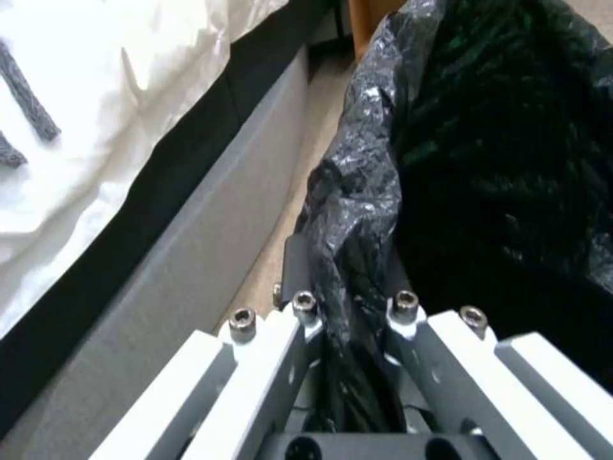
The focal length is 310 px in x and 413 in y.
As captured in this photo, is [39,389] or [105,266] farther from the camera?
[105,266]

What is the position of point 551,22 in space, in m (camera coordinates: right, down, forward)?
(0.120, -0.076, 0.150)

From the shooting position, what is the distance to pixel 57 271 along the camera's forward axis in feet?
0.957

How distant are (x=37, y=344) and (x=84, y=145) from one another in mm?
158

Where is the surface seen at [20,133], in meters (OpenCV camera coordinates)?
(-0.236, -0.060, 0.256)

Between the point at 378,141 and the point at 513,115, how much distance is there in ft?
0.381

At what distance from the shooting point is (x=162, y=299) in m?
0.457

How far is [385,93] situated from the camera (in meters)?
0.113

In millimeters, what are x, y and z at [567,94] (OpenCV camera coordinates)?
(136, -53, 161)

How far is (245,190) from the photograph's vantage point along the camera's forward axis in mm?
624

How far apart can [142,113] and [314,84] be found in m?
0.971

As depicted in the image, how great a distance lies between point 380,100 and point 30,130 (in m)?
0.300

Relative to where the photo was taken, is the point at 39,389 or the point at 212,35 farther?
the point at 212,35

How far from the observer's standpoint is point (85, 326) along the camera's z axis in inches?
14.13

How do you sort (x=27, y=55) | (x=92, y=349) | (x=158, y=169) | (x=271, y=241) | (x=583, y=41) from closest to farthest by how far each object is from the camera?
(x=583, y=41), (x=27, y=55), (x=92, y=349), (x=158, y=169), (x=271, y=241)

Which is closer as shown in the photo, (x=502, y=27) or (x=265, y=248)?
(x=502, y=27)

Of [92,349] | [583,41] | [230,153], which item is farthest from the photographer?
[230,153]

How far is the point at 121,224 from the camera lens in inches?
15.41

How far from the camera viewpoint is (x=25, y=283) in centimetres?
26.7

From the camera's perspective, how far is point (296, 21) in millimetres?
894

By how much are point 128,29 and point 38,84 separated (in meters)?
0.114

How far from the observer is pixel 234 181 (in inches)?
23.44

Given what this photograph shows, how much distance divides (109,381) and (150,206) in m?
0.178
